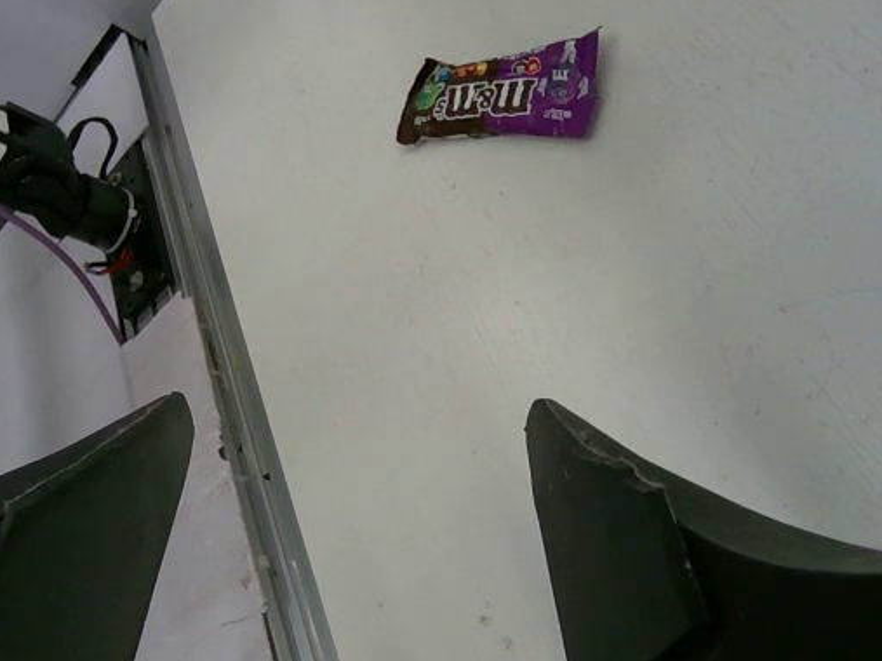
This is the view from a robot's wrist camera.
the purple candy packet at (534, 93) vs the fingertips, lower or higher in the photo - Higher.
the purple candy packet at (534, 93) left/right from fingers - Right: 9.0 centimeters.
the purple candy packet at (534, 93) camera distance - 39.3 centimeters.
